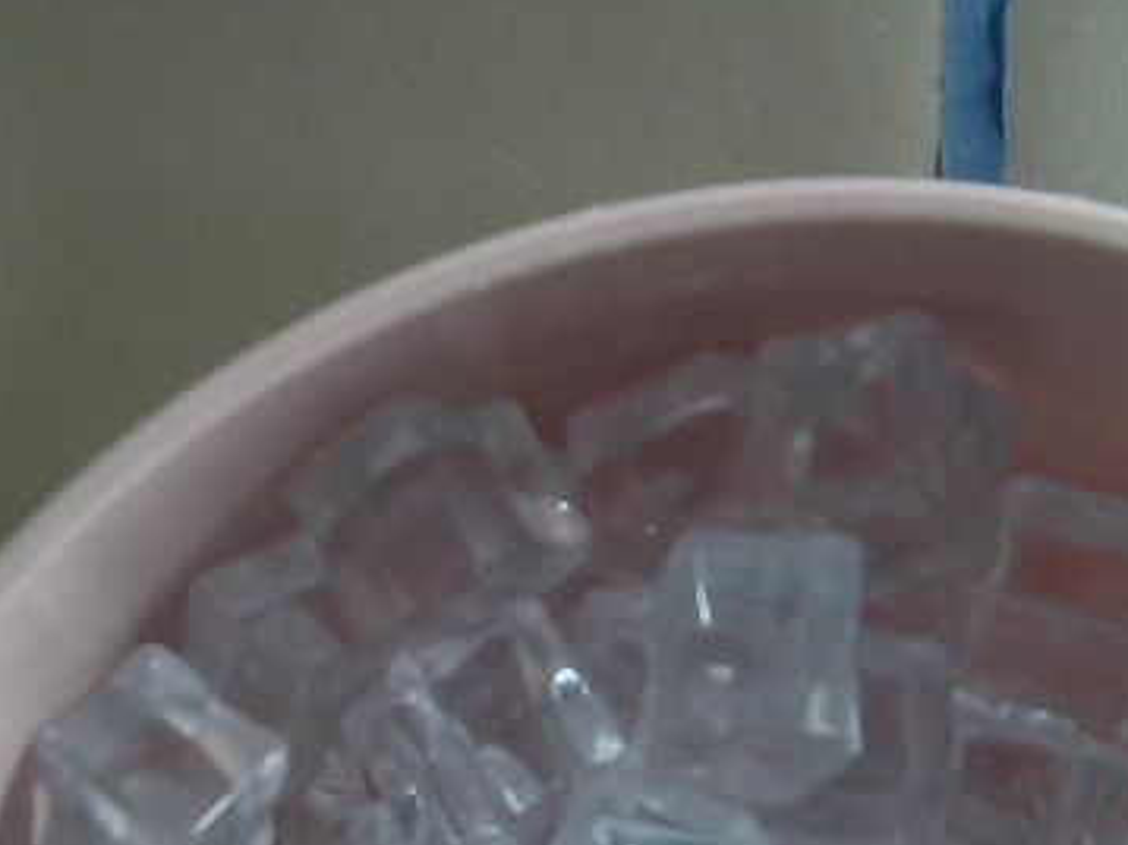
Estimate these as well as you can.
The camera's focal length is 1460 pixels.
- Would a person facing the camera need to reach to their right to get the ice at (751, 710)?
- no
- Does a leftward nudge carry the ice away from the centre or toward the centre of the image?
- toward the centre
